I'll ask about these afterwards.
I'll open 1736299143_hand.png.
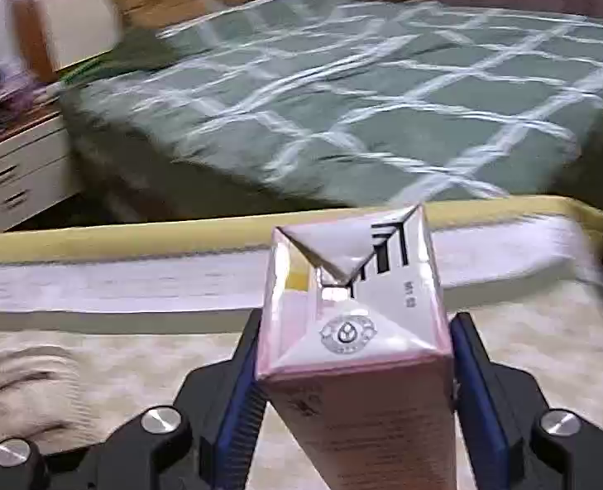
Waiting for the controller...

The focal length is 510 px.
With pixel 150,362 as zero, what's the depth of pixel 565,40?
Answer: 116 centimeters.
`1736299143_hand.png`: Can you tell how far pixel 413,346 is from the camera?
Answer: 9 centimeters.
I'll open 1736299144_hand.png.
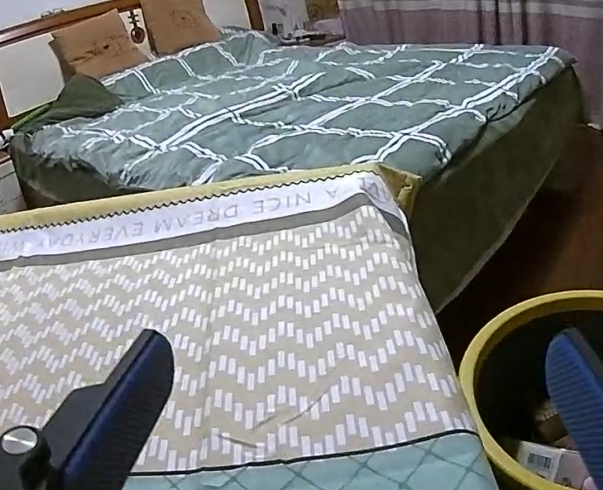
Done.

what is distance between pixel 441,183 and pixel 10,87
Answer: 215 centimeters.
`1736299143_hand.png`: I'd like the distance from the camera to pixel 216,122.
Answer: 118 centimeters.
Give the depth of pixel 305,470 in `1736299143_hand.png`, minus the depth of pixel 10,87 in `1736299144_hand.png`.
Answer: -190 centimeters.
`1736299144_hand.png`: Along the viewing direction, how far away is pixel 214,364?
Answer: 36 centimeters.
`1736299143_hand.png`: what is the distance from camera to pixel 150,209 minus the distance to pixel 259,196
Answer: 52 centimeters.
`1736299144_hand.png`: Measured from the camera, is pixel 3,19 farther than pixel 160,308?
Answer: Yes.
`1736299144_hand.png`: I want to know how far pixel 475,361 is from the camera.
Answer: 38 centimeters.
